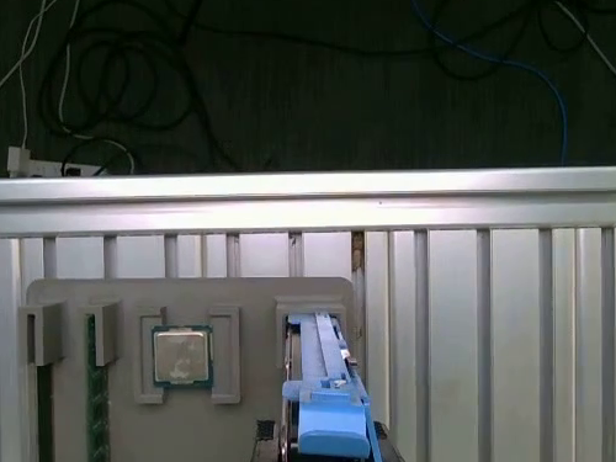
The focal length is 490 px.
How much larger is the depth of the spot at pixel (361,97) than that of the memory stick at (94,408)?
Roughly 87.6 cm.

How much larger is the depth of the spot at pixel (176,166) than that of the grey fixture tray at (195,297)?
Roughly 84.0 cm.

How much larger is the depth of the spot at pixel (228,43) than that of the spot at pixel (323,254)?
Roughly 83.9 cm.

How much larger is the depth of the spot at pixel (463,365) than that of the spot at pixel (296,367)?
Roughly 12.9 cm.

Estimate the true distance between the spot at pixel (323,254) and the spot at pixel (107,69).
Roughly 104.6 cm.

How much distance separates the camera from the processor chip at (182,355)?
Roughly 28.8 cm.

I need the actual distance from the processor chip at (182,355) to the spot at pixel (176,166), not the on-screen one.
Roughly 91.2 cm.

Estimate, in the real 3D scene, the distance from the memory stick at (94,408) to the grey fixture tray at (195,297).
Roughly 8.8 cm.

